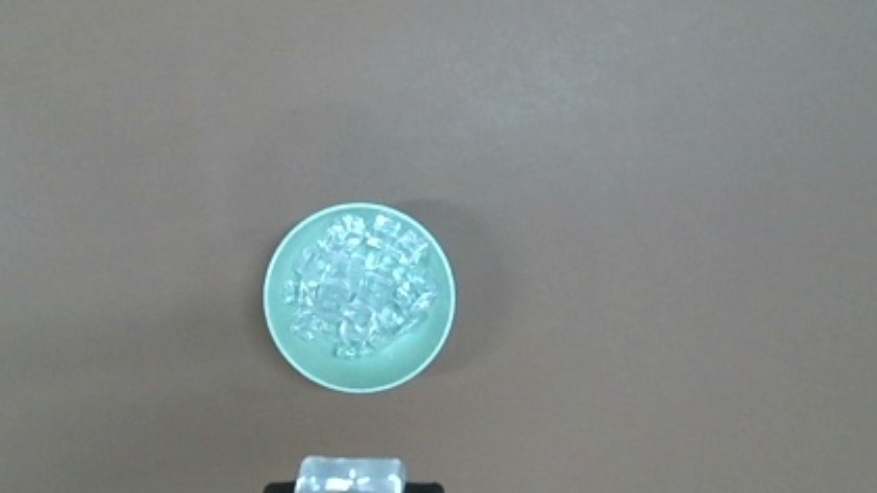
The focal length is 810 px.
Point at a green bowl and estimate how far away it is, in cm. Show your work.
Location: (404, 360)
Edges: (264, 297), (454, 297)
Size in pixels = 454 - 264 = 190 px
Real size ≈ 13.5 cm
Distance from the camera = focal length * real size / size in pixels = 810 * 13.5 / 190 = 57.6 cm
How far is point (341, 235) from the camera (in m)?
0.59
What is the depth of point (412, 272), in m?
0.59
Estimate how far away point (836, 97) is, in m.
0.60
